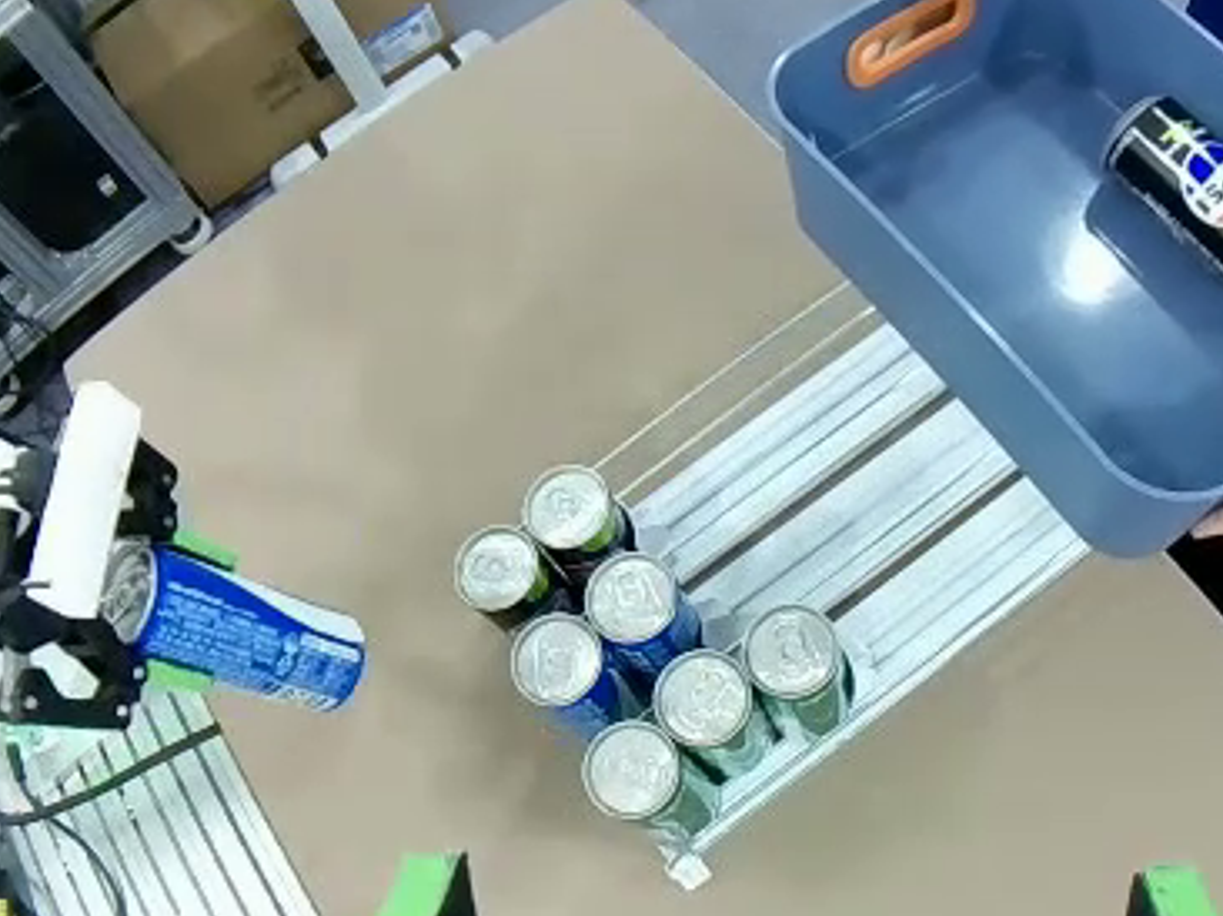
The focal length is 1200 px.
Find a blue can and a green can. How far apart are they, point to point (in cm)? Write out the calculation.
Blue can: pixel (636, 606), depth: about 64.6 cm
Green can: pixel (800, 673), depth: about 62.7 cm
Difference across the image: about 9.4 cm
Depth difference = 64.6 - 62.7 = 1.9 cm
Total distance = sqrt(difference across the image^2 + depth difference^2) = sqrt(9.4^2 + 1.9^2) = 9.6 cm
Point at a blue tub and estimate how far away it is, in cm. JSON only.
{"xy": [950, 115], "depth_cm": 61.4}
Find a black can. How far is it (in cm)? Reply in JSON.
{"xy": [1171, 158], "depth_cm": 53.4}
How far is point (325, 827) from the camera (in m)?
0.773
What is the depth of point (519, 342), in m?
0.879
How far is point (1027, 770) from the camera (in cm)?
73.4
